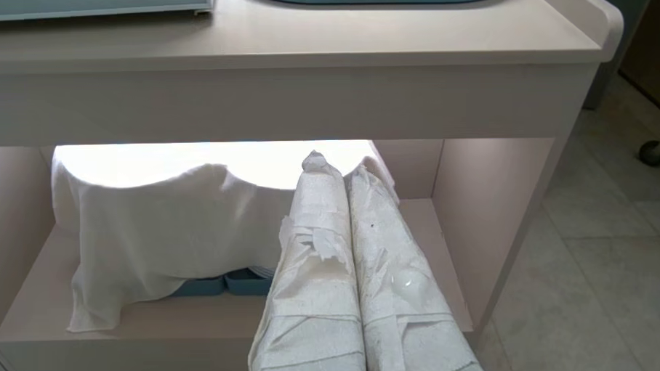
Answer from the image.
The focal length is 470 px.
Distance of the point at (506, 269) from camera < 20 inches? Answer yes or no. no
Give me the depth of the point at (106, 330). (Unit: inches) around 30.9 inches
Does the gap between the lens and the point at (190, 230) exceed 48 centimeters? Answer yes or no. yes
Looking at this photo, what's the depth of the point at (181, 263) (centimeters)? around 77.9 centimeters
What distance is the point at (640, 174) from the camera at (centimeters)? around 181.0 centimeters
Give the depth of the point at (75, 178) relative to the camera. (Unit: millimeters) around 720 millimeters
